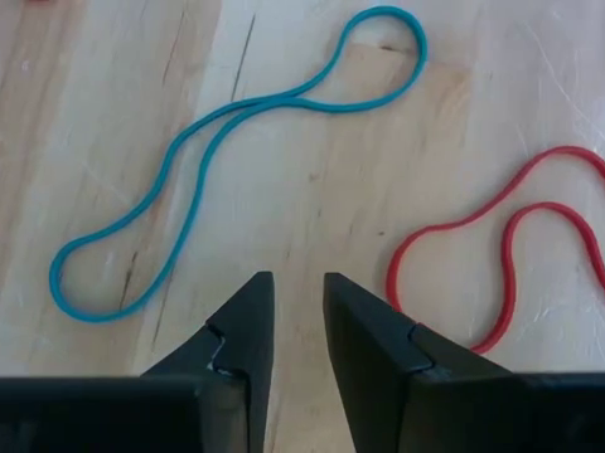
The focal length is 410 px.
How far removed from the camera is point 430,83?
142 millimetres

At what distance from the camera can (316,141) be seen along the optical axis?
135 millimetres

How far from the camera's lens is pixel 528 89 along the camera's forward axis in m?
0.15

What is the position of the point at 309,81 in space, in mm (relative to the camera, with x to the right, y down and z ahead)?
(2, -48, 135)

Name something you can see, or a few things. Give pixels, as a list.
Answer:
- red band [508, 258]
- teal band [208, 139]

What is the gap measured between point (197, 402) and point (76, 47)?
5.41 inches

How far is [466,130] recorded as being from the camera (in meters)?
0.14

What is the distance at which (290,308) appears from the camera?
126 mm

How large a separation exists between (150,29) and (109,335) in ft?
0.33

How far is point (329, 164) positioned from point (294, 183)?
0.52 inches

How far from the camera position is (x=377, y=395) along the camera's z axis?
0.07m

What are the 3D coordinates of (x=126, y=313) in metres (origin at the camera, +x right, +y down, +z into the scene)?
(-0.053, 0.026, 0.119)

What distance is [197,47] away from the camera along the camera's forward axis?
13.4 cm

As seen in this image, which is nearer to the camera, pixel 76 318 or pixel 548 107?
pixel 76 318

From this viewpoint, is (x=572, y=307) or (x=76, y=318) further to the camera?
(x=572, y=307)

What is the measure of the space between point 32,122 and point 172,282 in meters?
0.07

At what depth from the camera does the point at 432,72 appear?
14.3 centimetres

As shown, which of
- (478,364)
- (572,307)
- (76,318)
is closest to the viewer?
(478,364)
